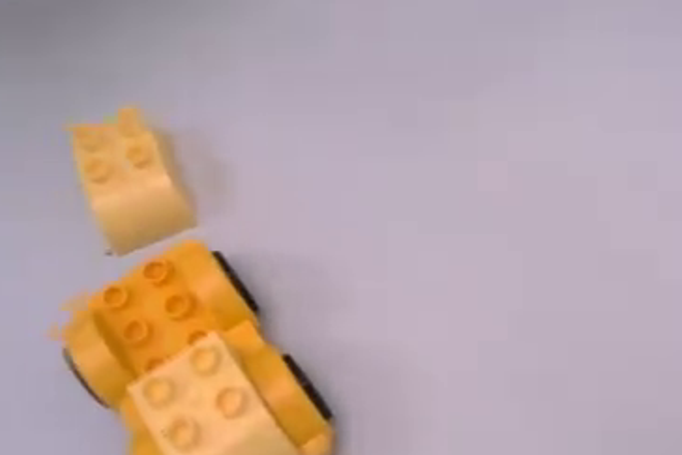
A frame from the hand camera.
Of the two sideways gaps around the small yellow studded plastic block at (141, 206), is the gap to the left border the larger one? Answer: no
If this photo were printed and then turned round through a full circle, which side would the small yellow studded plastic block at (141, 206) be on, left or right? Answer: left
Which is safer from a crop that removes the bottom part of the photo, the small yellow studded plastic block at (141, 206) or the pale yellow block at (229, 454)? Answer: the small yellow studded plastic block
